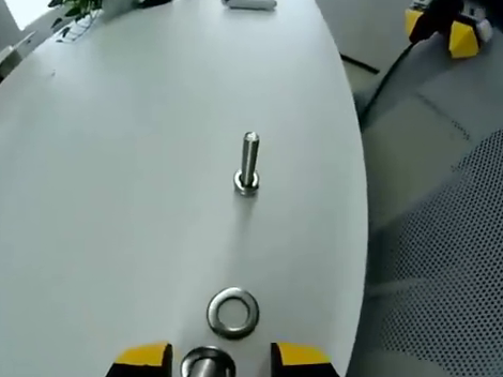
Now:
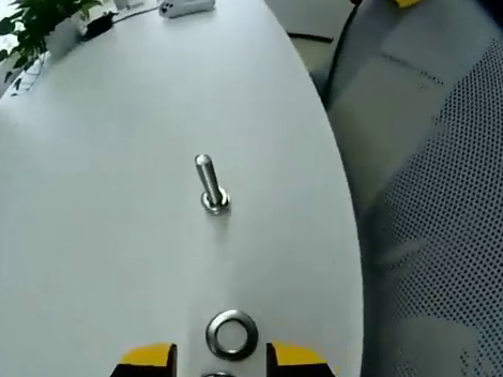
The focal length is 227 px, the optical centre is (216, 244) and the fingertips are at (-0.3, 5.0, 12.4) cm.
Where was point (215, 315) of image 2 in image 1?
[220, 290]
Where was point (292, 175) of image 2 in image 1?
[319, 179]
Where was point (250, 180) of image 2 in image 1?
[278, 175]
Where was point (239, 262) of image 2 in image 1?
[255, 246]
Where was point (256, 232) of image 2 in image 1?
[276, 222]
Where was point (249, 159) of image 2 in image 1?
[283, 154]
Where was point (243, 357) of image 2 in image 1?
[241, 336]
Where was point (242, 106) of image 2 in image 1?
[285, 106]
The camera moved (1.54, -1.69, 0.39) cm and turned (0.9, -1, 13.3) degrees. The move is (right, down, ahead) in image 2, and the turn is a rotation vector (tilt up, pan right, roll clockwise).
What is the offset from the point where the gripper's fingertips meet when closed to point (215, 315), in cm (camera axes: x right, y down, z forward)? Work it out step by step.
Same point in image 1: (220, 290)
Lens distortion: small
With the camera's turn undone = (220, 290) rotated by (-0.9, 1, -13.3) degrees = (235, 291)
Disparity in y = 291 − 315 = -24 px
Pixels from centre = 291 − 244 = 47 px
Depth = (focal length × move down − pixels from centre × move ahead) / disparity = (227 × (-1.69) − 47 × 0.39) / (-24) = (-383.63 − 18.33) / (-24) = -401.96 / (-24) = 16.7 cm
Right of the camera = (x − centre x) × depth / focal length = (215 − 216) × 16.7 / 227 = -0.1 cm
Down from the camera = (y − centre y) × depth / focal length = (315 − 244) × 16.7 / 227 = 5.2 cm
Offset = (right, down, depth) − fingertips = (-0.1, 5.2, 16.7) − (-0.3, 5.0, 12.4) = (0.2, 0.2, 4.3) cm
If I closed now, would that point be between the fingertips? no
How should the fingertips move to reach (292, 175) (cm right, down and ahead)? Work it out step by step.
Same point in image 1: (319, 179)
Lens distortion: too large to triangulate
Depth by eye ≈ 17.8 cm
Right of the camera ≈ 6.4 cm
Down from the camera ≈ -5.8 cm
Offset = (right, down, depth) − fingertips = (6.4, -5.8, 17.8) − (-0.3, 5.0, 12.4) = (6.7, -10.8, 5.4) cm
If I closed now, would that point be between the fingertips? no
